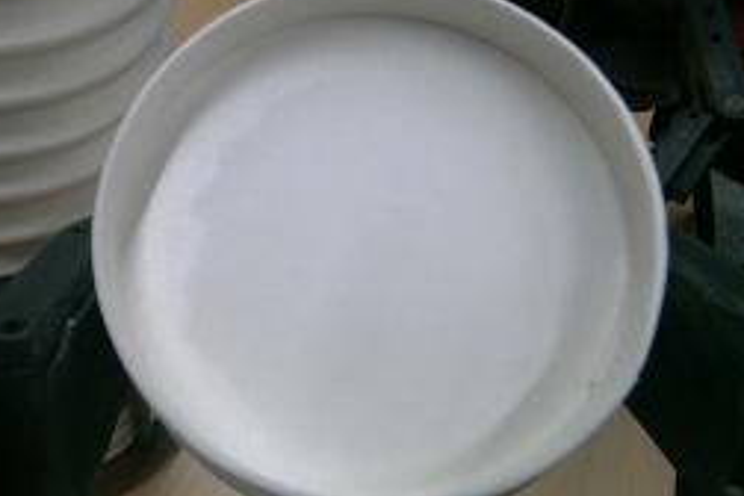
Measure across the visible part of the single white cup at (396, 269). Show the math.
Actual size: about 6.5 cm
Opposite edges: (225, 13), (533, 475)
Size in the image = sqrt((533 - 225)^2 + (475 - 13)^2) = 555 px
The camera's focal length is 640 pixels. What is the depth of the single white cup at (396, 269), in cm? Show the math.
Distance = focal length * actual size / size in the image = 640 * 6.5 / 555 = 7.5 cm
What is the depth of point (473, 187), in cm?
8.2
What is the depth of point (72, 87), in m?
0.126
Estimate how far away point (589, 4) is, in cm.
22.1
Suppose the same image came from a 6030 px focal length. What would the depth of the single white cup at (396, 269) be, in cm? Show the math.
Distance = focal length * actual size / size in the image = 6030 * 6.5 / 555 = 70.6 cm
